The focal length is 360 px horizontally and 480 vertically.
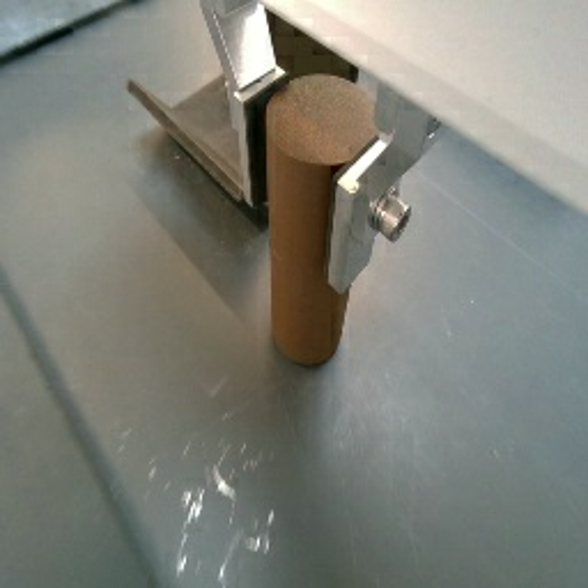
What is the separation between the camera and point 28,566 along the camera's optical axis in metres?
0.126

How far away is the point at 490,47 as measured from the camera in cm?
6.3

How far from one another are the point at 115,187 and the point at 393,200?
0.212 m

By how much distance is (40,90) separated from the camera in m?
0.303

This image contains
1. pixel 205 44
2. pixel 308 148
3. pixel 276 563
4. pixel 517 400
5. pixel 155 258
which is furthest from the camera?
pixel 205 44

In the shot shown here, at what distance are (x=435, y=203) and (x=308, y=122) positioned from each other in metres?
0.159

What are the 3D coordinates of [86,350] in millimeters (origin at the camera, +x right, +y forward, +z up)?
(-113, 199, -24)

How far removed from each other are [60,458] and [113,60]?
0.278 metres

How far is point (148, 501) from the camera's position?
0.546 ft

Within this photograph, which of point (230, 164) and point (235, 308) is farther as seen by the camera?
point (230, 164)

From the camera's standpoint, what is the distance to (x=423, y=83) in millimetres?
73

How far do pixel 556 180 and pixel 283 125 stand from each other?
0.277ft

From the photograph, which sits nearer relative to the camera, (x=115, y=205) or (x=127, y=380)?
(x=127, y=380)

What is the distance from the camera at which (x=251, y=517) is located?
0.164m

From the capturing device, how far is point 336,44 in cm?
8.5

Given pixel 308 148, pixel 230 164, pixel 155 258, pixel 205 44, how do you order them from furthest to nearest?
pixel 205 44
pixel 230 164
pixel 155 258
pixel 308 148

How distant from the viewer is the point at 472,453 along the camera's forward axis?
0.177 m

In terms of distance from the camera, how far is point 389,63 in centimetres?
7.7

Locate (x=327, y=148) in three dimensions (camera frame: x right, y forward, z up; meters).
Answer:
(0.013, 0.120, 0.037)

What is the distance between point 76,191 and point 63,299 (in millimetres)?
70

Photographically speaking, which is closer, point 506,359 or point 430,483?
point 430,483

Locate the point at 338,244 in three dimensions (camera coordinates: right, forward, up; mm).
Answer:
(18, 125, 13)

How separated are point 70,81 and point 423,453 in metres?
0.351
